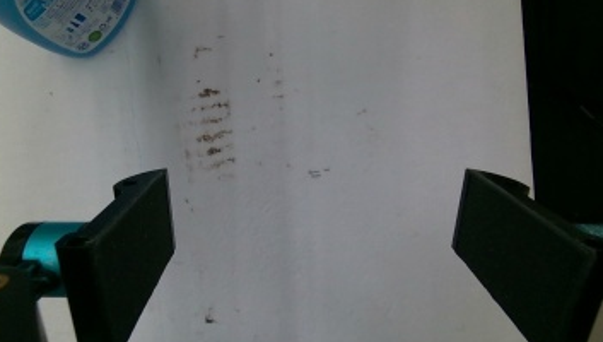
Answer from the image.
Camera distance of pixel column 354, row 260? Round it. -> Pixel column 354, row 260 sits about 29 cm away.
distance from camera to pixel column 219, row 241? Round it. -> Roughly 29 cm.
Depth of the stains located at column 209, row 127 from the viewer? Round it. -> Its depth is about 29 cm.
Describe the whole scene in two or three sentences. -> Two black gripper fingers reach in from the left and right over a whitish surface marked with brown, dirt-like stains. Part of a blue container with a label shows at the top left. A dark area runs along the right edge of the photo.
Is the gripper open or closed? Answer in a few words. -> It is open.
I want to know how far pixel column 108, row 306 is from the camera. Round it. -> Depth: 7 cm.
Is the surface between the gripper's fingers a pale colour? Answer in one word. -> Yes
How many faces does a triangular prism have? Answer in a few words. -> Five faces
